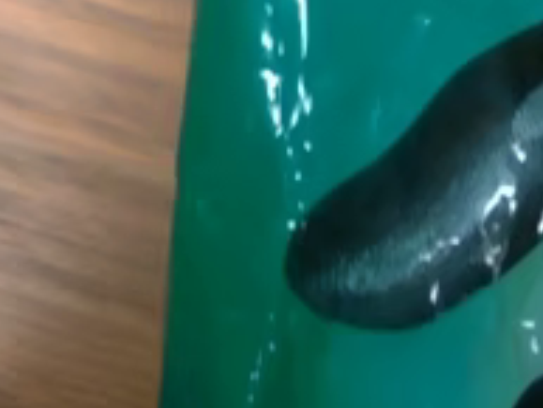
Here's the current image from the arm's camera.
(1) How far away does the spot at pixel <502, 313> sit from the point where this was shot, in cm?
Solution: 9.4 centimetres.
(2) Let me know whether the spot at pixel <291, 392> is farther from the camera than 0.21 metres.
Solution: no
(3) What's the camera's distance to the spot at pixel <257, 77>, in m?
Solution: Depth: 0.096 metres.
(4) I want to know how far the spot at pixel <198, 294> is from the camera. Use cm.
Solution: 10.3 centimetres from the camera.
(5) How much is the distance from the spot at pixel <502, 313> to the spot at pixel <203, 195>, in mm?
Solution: Just about 34 millimetres.
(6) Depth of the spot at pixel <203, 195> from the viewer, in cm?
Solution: Its depth is about 10.1 centimetres.
